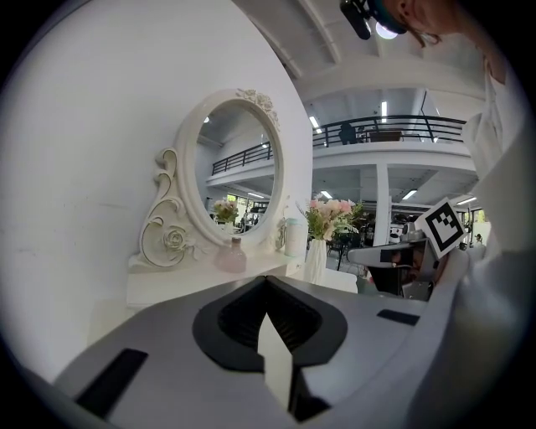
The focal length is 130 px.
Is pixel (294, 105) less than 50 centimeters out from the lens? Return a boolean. false
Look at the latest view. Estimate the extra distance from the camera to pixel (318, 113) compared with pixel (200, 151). about 329.4 centimeters
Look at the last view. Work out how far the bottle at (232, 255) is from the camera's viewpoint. about 37.3 centimeters
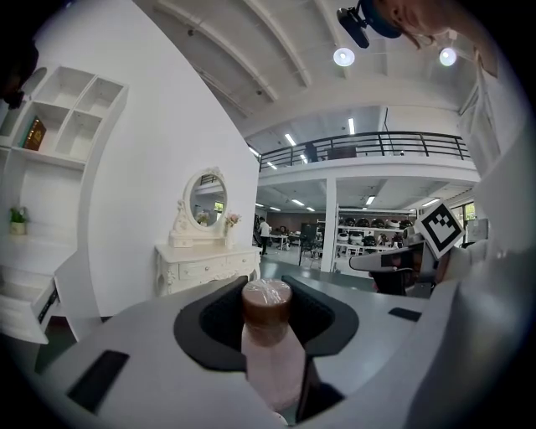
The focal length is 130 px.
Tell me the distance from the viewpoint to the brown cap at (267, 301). about 7.4 centimeters
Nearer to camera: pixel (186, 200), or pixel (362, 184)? pixel (186, 200)
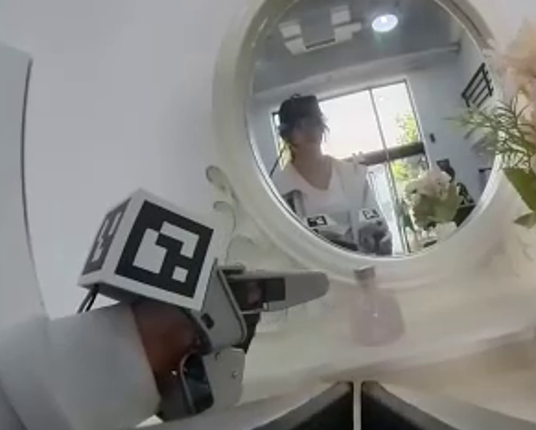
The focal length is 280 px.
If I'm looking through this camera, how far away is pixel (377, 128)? about 44.8 centimeters
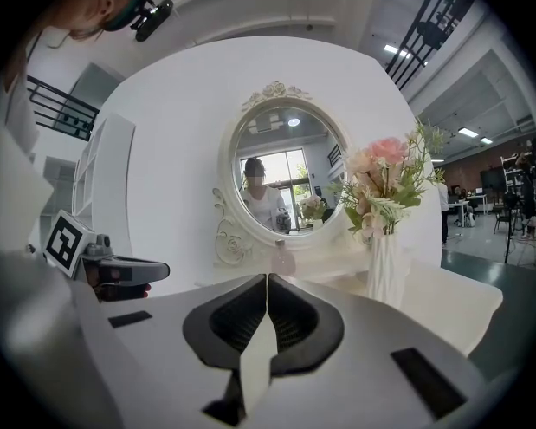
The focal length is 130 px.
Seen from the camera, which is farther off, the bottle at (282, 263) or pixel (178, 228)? pixel (178, 228)
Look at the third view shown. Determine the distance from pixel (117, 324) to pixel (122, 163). about 53.0 centimeters
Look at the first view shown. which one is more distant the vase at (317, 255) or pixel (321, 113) pixel (321, 113)
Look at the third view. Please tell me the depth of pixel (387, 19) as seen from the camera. about 44.0 centimeters
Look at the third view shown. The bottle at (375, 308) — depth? about 33.8 centimeters
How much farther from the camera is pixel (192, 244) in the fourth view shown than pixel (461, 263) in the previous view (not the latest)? 18.1 centimeters
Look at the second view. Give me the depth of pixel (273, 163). about 423.3 centimeters
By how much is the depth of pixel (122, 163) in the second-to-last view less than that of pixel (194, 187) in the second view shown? 52.1 centimeters
